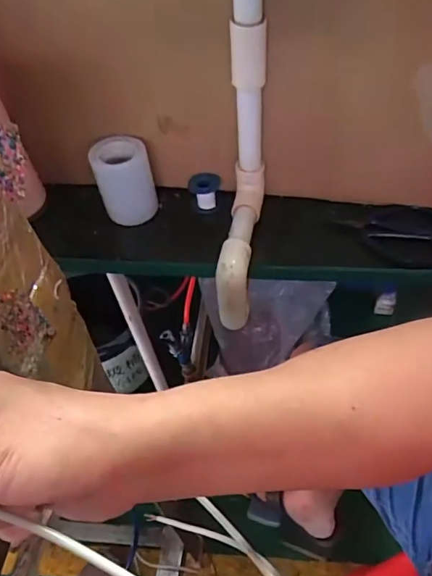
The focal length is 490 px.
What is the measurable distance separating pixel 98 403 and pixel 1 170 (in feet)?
0.478

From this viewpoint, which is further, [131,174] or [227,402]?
[131,174]

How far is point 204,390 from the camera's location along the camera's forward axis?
249 millimetres

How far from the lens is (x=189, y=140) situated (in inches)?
18.99

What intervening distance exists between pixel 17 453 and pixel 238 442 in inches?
4.03

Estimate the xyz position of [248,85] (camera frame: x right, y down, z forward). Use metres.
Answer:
(0.027, -0.147, 0.406)

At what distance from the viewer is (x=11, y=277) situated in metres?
0.319

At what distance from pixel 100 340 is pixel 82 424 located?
0.832 meters

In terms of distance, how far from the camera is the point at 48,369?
0.333 m

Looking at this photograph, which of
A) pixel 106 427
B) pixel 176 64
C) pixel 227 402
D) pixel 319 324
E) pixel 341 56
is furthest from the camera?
pixel 319 324

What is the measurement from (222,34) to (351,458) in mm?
316

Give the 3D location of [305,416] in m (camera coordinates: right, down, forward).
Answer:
(0.049, 0.070, 0.252)

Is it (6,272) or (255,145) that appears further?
(255,145)

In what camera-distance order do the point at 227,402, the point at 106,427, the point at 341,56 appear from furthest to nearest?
the point at 341,56
the point at 227,402
the point at 106,427

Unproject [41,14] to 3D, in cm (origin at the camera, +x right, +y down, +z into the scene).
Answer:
(-12.7, -19.5, 42.4)

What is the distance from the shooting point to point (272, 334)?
1.006 m

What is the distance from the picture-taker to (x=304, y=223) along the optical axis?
0.476m

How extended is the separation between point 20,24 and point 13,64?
37 mm

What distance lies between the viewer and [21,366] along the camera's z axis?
0.312 m

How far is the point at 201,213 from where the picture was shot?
0.503 metres

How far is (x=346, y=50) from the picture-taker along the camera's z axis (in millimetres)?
385

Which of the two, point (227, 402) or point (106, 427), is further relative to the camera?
point (227, 402)

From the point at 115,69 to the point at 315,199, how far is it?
0.672 feet
